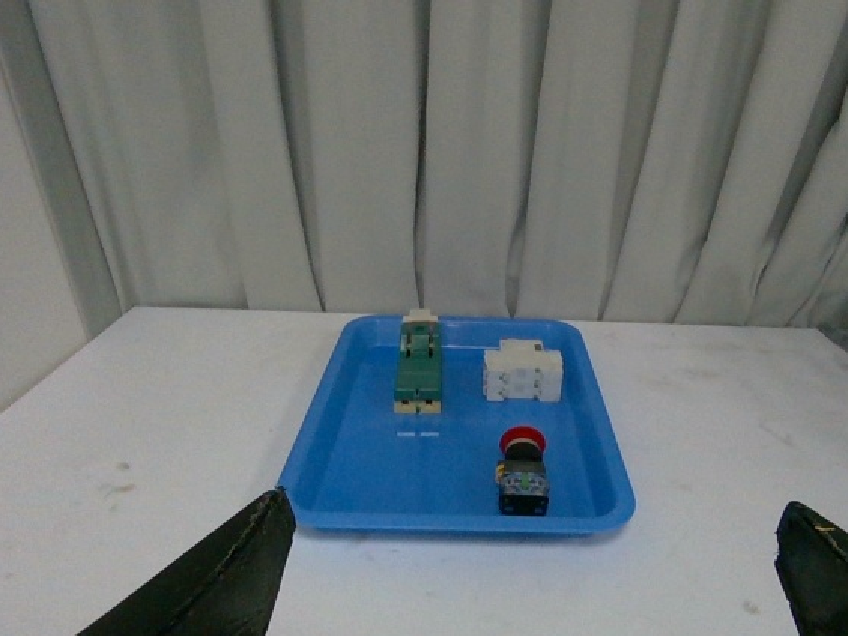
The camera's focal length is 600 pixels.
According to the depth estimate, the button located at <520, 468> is 0.455 m from the camera.
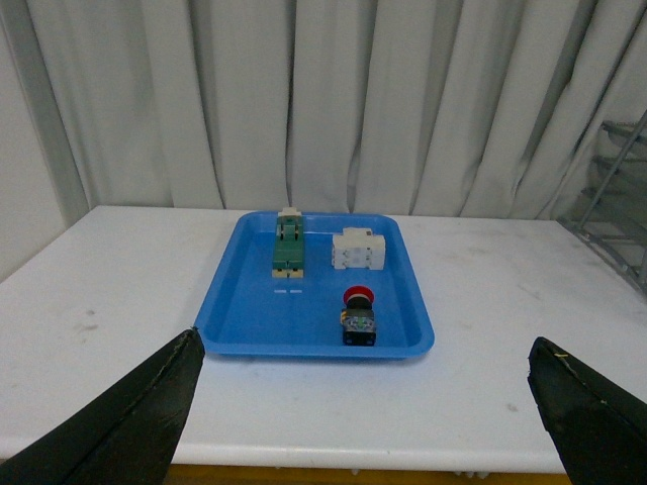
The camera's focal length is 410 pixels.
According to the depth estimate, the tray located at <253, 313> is 0.501 m from the camera.
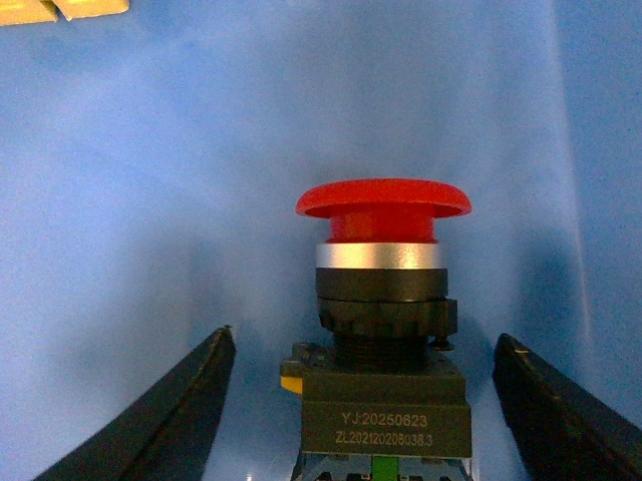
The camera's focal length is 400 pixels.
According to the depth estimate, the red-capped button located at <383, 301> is 0.087 m from the camera.
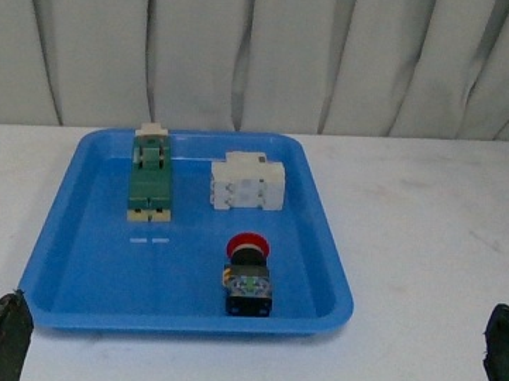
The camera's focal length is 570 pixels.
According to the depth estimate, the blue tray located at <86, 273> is 0.498 m from the camera.
